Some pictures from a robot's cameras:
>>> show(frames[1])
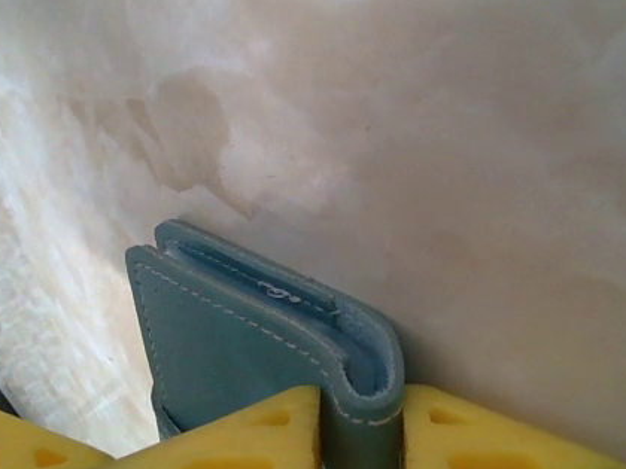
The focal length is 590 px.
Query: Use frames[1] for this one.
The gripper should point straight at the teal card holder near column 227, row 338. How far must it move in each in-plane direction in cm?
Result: 2.4cm to the left; 0.4cm up.
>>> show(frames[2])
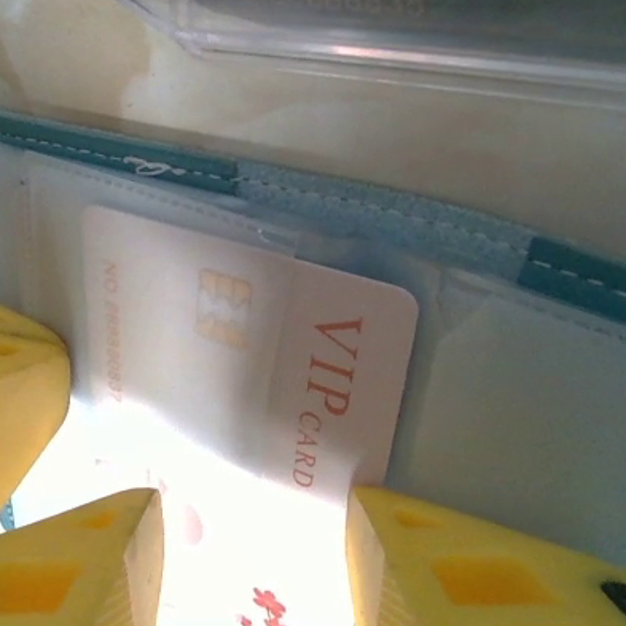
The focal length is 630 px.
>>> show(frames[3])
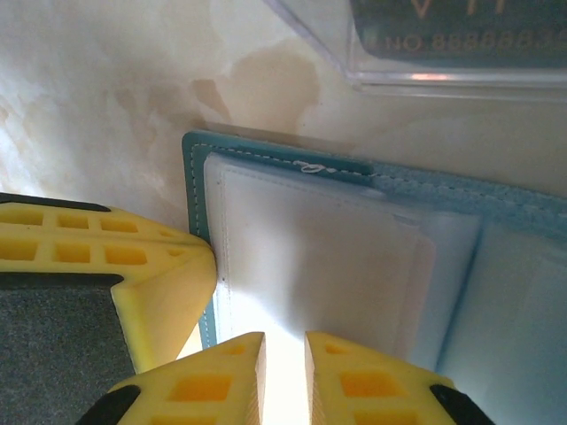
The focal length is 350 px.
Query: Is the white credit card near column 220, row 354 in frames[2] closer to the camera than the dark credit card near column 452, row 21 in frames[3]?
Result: No.
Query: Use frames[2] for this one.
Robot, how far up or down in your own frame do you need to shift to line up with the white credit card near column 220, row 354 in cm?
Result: 2.0cm up.
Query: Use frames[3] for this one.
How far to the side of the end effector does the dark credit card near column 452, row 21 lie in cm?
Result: 3.0cm to the right.
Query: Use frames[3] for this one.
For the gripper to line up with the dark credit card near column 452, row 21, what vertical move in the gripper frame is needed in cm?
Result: 7.7cm up.
